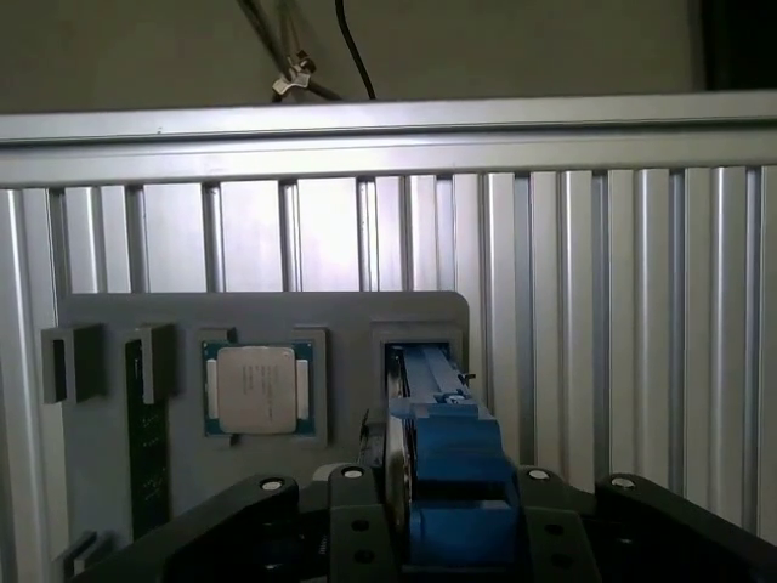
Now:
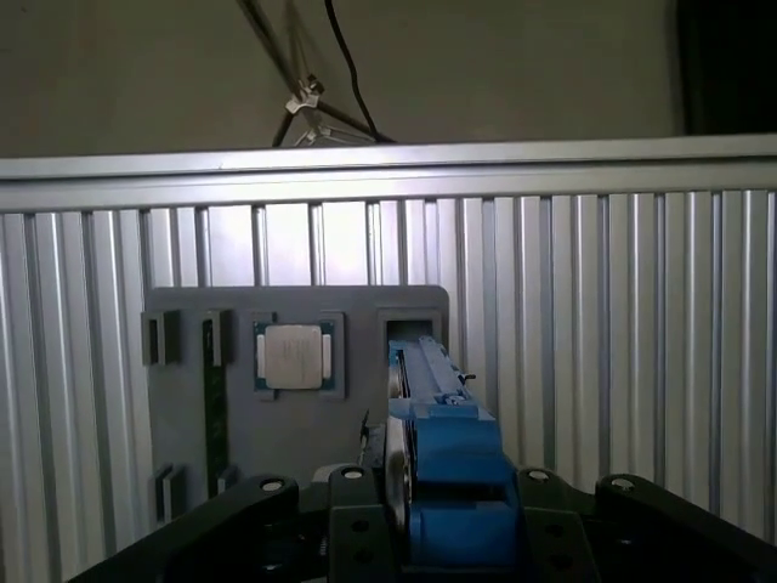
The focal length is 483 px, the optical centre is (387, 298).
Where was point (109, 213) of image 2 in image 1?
[9, 193]
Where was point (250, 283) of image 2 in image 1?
[201, 289]
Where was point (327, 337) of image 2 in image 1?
[303, 362]
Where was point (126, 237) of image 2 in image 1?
[33, 226]
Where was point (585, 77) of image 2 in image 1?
[600, 59]
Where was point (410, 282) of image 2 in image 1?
[417, 287]
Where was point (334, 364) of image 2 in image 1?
[313, 400]
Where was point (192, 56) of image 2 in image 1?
[173, 37]
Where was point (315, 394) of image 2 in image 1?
[287, 439]
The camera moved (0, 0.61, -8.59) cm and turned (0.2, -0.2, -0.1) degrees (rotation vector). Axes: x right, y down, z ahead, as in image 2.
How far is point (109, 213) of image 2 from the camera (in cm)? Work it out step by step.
In image 1: (9, 193)
Lens distortion: small
Without the rotation = (9, 193) rotated by (-0.2, 0.2, 0.1) degrees = (12, 194)
Shift in x = 12 − 109 = -97 px
Pixels from centre = 12 − 387 = -375 px
Depth = (focal length × move right − pixels from centre × move ahead) / shift = (483 × 0 − (-375) × (-8.59)) / (-97) = (0 − 3221.25) / (-97) = -3221.25 / (-97) = 33.2 cm
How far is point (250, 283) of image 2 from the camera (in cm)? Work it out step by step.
In image 1: (201, 289)
Lens distortion: small
Without the rotation = (201, 289) rotated by (-0.2, 0.2, 0.1) degrees = (203, 290)
Shift in x = 203 − 250 = -47 px
Pixels from centre = 203 − 387 = -184 px
Depth = (focal length × move right − pixels from centre × move ahead) / shift = (483 × 0 − (-184) × (-8.59)) / (-47) = (0 − 1580.56) / (-47) = -1580.56 / (-47) = 33.6 cm
